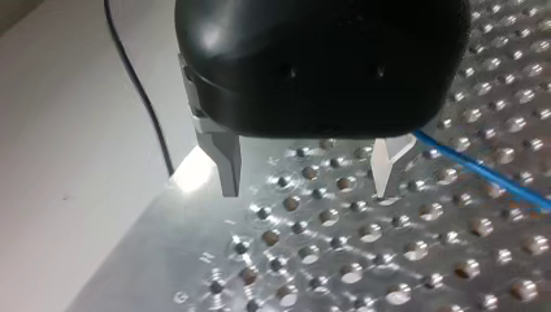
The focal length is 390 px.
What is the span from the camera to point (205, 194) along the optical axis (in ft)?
0.685

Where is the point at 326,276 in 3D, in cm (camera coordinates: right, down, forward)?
(2.0, 4.6, 16.9)

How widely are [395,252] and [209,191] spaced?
0.098 metres

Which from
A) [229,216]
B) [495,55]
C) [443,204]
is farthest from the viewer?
[495,55]

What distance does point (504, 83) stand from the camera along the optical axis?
209 mm

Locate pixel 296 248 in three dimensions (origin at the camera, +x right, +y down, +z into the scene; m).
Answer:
(0.008, 0.037, 0.180)

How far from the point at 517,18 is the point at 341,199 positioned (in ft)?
0.523

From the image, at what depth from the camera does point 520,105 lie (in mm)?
198

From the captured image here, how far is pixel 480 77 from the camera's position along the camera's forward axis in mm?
215

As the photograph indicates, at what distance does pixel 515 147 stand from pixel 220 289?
0.495 feet

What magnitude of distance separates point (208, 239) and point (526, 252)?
137mm

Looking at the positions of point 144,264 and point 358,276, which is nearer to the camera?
point 358,276

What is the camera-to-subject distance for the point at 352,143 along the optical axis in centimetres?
20.8

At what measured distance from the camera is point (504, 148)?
18.6 cm

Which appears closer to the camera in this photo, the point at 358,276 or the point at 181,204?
the point at 358,276

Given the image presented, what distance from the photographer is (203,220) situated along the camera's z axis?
19.9 centimetres

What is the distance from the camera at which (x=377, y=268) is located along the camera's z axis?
166 mm

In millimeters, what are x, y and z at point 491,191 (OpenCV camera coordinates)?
(94, 10, 176)

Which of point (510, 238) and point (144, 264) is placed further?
point (144, 264)

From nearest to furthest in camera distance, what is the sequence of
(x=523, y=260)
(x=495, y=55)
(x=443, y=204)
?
(x=523, y=260), (x=443, y=204), (x=495, y=55)

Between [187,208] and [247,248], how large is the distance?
0.042 m

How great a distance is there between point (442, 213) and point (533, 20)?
5.67 inches

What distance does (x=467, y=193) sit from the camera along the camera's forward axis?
177mm
